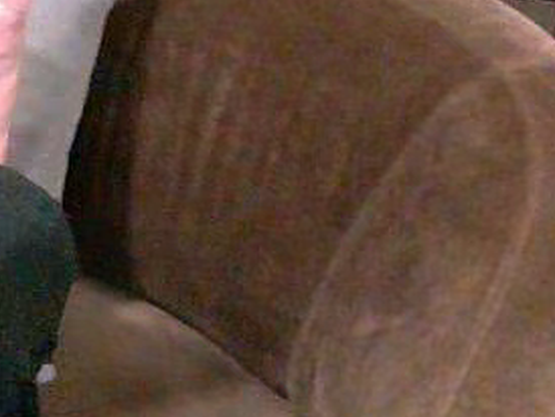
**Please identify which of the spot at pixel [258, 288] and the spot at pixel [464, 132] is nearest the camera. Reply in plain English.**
Pretty sure it's the spot at pixel [464, 132].

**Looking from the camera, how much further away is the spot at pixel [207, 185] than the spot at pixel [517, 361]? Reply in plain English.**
It's 32.2 centimeters deeper.

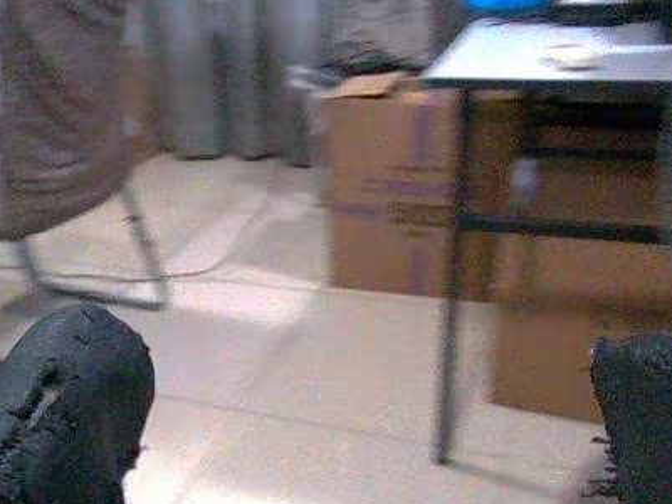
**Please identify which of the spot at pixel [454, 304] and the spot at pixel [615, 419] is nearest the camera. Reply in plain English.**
Pretty sure it's the spot at pixel [615, 419].

